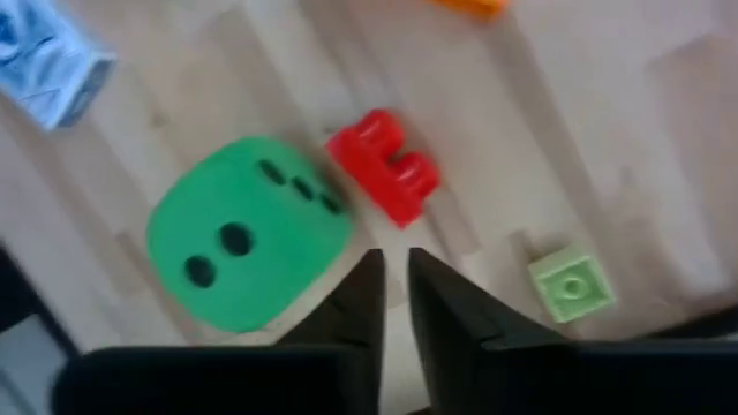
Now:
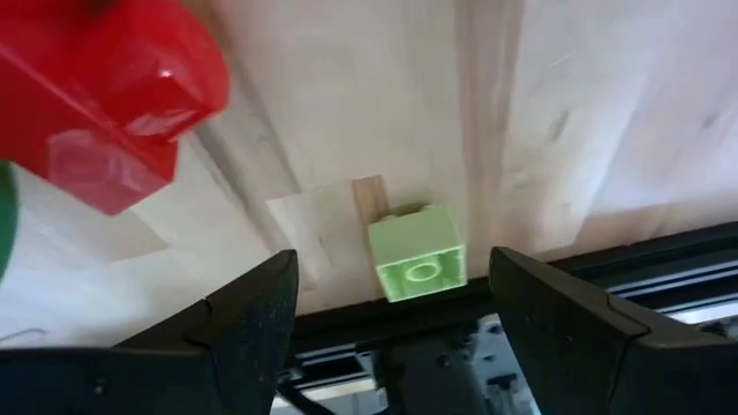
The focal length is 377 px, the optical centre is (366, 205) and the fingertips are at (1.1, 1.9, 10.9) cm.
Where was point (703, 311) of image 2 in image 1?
out of view
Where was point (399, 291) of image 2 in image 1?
[562, 309]
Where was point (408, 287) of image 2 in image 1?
[569, 305]
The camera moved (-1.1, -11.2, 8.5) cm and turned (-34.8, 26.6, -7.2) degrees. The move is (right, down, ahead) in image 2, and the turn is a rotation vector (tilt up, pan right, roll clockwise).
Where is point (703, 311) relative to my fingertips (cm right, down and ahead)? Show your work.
In image 1: out of view, so can't triangulate
Depth ≈ 24.7 cm
Right of the camera ≈ 22.5 cm
Down from the camera ≈ 7.1 cm
From the fingertips = (right, down, depth) − fingertips = (22.5, 7.1, 24.7) − (1.1, 1.9, 10.9) = (21.4, 5.2, 13.8) cm
Between the fingers? no
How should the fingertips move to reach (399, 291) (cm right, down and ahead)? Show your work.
In image 1: (562, 309)
Lens distortion: small
Without the rotation = (562, 309) rotated by (34.8, -26.6, 7.2) degrees = (370, 81)
Disparity in y = 81 − 291 = -210 px
Pixels from centre = 81 − 205 = -124 px
Depth = (focal length × move down − pixels from centre × move ahead) ÷ disparity = (377 × (-11.2) − (-124) × 8.5) ÷ (-210) = (-4222.4 − (-1054)) ÷ (-210) = -3168.4 ÷ (-210) = 15.1 cm
Right of the camera = (x − centre x) × depth ÷ focal length = (399 − 366) × 15.1 ÷ 377 = 1.3 cm
Down from the camera = (y − centre y) × depth ÷ focal length = (291 − 205) × 15.1 ÷ 377 = 3.4 cm
From the fingertips = (right, down, depth) − fingertips = (1.3, 3.4, 15.1) − (1.1, 1.9, 10.9) = (0.2, 1.5, 4.2) cm
Between the fingers? no
